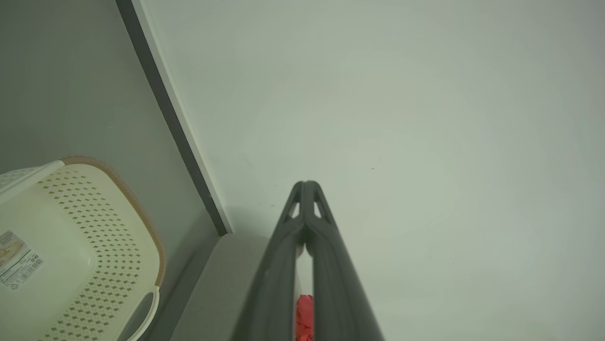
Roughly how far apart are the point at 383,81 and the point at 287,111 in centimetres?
24.6

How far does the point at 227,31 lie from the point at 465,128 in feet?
2.079

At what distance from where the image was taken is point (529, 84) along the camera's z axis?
1.677 feet

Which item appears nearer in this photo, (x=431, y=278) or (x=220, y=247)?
(x=220, y=247)

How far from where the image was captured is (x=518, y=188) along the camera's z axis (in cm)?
66.0

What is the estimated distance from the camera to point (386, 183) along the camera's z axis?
697 mm

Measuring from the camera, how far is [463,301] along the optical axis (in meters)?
0.972

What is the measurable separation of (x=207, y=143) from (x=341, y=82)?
406 millimetres

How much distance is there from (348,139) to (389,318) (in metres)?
0.974

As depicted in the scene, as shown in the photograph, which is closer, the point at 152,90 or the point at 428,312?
the point at 152,90

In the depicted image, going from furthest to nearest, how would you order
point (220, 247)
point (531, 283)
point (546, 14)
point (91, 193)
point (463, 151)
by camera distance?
point (531, 283), point (220, 247), point (463, 151), point (546, 14), point (91, 193)

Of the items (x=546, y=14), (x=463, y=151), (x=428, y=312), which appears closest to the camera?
(x=546, y=14)

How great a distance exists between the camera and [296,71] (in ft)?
1.763

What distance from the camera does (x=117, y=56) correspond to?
1.656 ft

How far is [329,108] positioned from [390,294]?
2.844 ft

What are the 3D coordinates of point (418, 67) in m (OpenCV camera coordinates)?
(0.265, -0.267, 0.518)

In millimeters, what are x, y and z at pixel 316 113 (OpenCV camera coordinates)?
(32, -178, 591)

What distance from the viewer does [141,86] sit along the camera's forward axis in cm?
57.1

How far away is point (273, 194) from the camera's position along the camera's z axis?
2.428 ft

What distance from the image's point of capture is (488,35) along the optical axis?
1.540 feet

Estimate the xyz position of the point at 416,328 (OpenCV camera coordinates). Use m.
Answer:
(0.582, 0.764, 1.150)

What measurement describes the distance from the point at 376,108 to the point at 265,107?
0.935 ft
